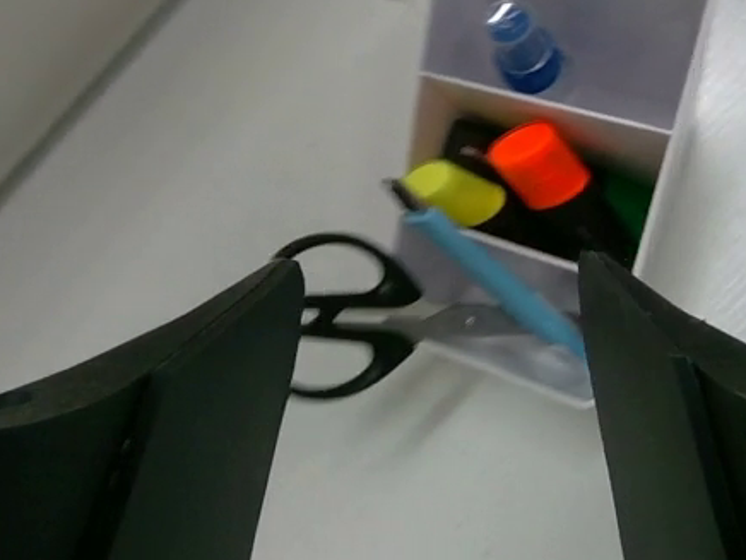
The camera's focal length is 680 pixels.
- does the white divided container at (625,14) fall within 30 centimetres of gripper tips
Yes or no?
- Yes
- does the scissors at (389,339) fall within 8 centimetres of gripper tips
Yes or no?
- No
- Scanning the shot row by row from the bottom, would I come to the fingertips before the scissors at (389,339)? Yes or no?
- No
